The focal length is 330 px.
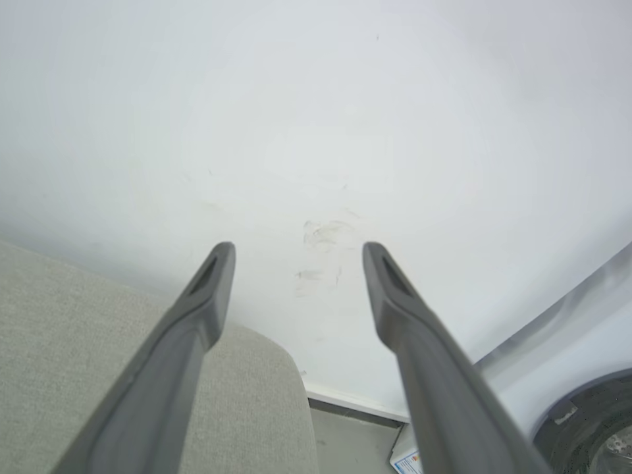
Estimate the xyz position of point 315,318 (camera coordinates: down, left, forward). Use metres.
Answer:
(0.160, 0.002, 0.632)

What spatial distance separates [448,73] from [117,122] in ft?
1.442

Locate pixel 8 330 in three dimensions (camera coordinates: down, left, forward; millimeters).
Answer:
(80, 262, 249)

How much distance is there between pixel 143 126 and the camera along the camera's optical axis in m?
0.406

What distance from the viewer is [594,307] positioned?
61.1cm

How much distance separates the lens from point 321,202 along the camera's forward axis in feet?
1.639

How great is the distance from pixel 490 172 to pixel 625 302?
350 mm

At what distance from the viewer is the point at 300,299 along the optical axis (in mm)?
600

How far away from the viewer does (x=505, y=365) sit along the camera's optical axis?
68.9 centimetres

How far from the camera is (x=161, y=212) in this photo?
47.2 centimetres

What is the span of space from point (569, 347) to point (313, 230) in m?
0.523

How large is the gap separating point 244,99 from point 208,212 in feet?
0.577

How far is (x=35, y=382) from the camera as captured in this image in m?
0.233

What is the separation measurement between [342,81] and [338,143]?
3.15 inches

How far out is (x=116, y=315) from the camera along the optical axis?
0.326 meters

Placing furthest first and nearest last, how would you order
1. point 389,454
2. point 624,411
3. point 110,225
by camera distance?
1. point 389,454
2. point 624,411
3. point 110,225

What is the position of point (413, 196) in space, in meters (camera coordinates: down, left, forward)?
(-0.064, -0.151, 0.515)

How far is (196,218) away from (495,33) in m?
0.478

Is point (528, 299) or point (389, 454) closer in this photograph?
point (528, 299)

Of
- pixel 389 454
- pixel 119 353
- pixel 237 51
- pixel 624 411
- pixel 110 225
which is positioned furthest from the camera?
pixel 389 454

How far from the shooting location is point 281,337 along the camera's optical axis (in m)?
0.647

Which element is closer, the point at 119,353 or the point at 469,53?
the point at 119,353

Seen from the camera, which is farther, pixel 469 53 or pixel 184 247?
pixel 184 247
